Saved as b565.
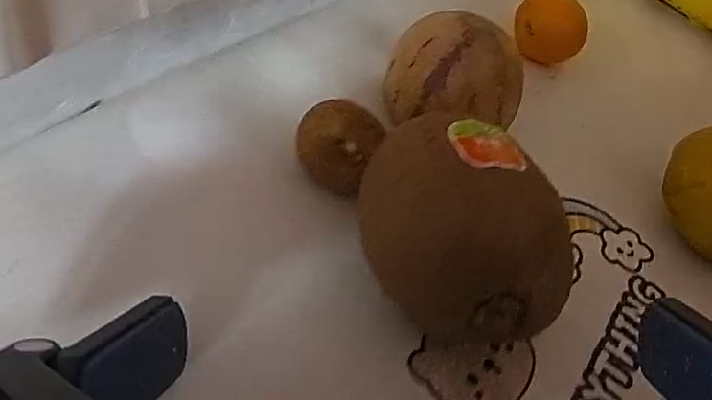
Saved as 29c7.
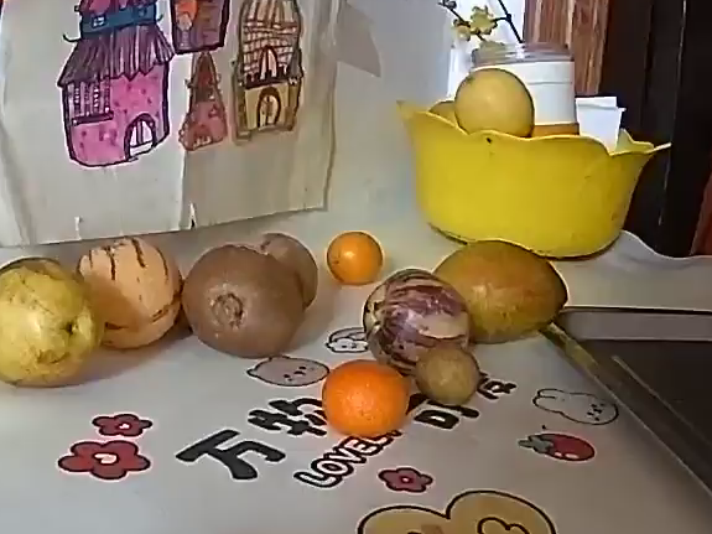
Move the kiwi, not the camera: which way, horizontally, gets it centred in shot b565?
left
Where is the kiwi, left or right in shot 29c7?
left
